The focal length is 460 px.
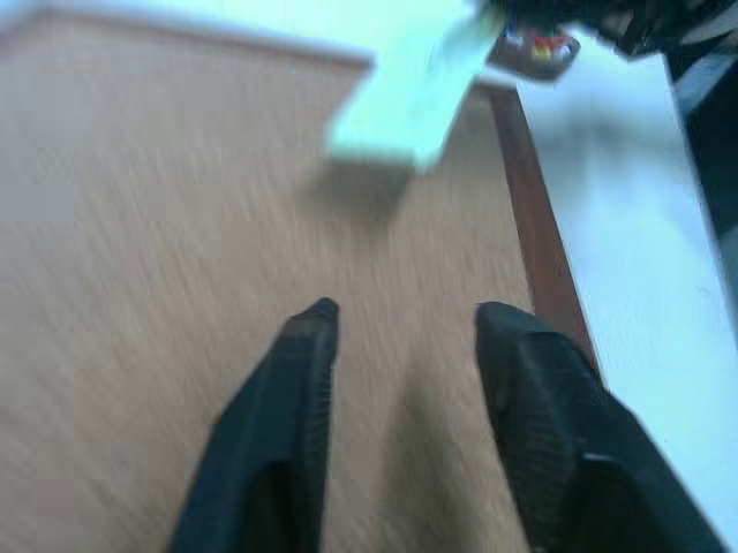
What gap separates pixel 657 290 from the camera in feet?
0.640

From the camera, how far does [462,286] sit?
173 millimetres

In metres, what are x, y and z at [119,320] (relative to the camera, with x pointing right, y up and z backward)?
(-0.079, -0.014, -0.142)

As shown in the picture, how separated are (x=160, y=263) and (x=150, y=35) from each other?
8.26 inches

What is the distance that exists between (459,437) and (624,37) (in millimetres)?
172

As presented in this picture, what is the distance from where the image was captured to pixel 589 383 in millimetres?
68

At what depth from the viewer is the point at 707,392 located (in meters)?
0.162

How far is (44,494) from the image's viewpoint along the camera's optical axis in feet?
0.348

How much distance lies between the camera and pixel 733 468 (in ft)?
0.472

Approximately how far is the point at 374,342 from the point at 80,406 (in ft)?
0.283

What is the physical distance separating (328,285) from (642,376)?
0.119 m

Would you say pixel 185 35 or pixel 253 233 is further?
pixel 185 35

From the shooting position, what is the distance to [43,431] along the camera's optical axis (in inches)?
4.55

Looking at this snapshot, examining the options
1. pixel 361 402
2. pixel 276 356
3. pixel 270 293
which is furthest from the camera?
pixel 270 293

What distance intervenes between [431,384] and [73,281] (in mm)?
123

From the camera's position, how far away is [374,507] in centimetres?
11.4

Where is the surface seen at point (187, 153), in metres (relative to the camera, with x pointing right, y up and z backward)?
(-0.084, 0.057, -0.207)

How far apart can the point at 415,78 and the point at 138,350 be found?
0.461ft

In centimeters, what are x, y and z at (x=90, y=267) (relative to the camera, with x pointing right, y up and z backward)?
(-9.7, 0.3, -15.4)

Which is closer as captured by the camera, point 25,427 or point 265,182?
point 25,427

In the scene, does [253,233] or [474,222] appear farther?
[474,222]

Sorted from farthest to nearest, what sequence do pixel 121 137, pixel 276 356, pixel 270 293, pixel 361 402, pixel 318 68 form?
pixel 318 68 → pixel 121 137 → pixel 270 293 → pixel 361 402 → pixel 276 356

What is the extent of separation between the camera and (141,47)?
0.275 meters
